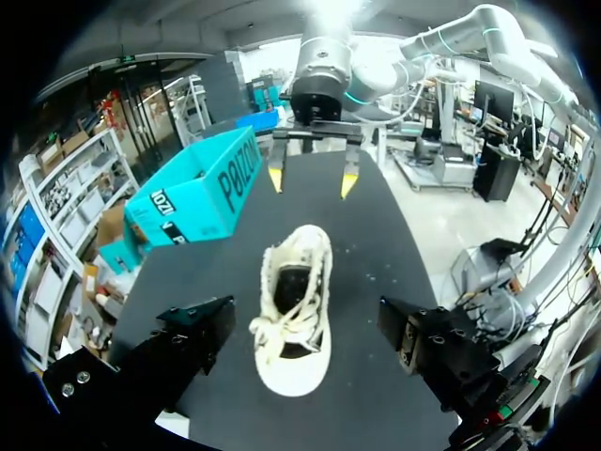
How much farther than point x=305, y=81 is point x=164, y=93 from the camera?
Around 2100 mm, I think.
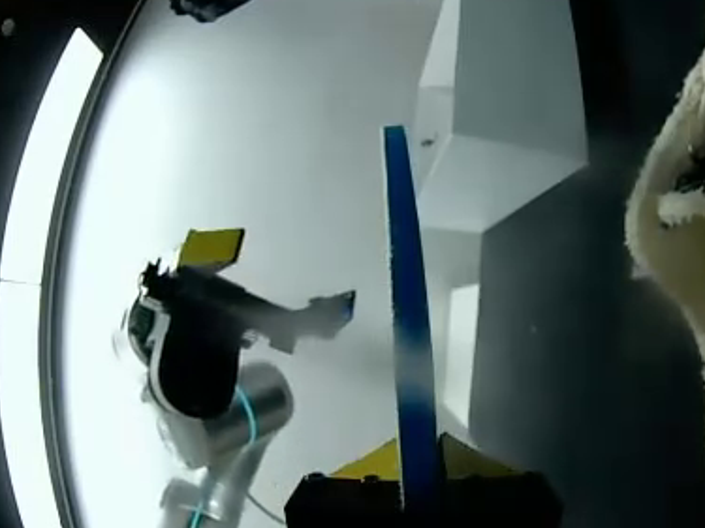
How much farther than point x=683, y=386 is point x=305, y=320 from the camera?
Around 120 mm, I think.
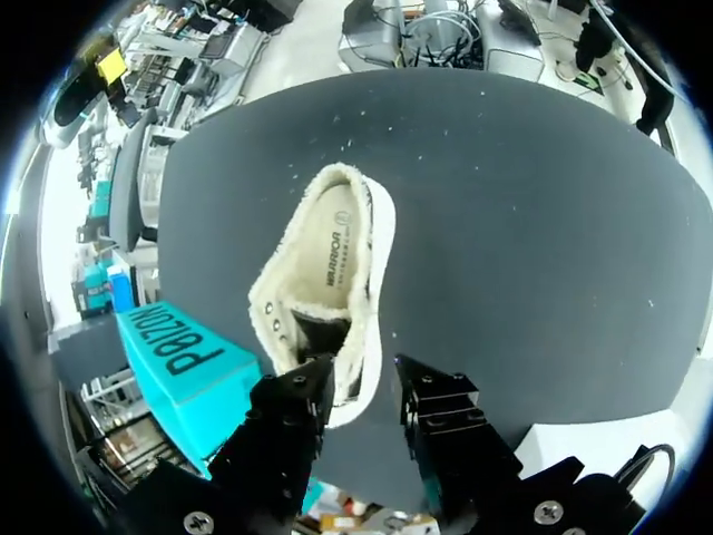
How much farther than point x=290, y=254 is point x=220, y=113 from the camera?
Around 1070 mm, I think.
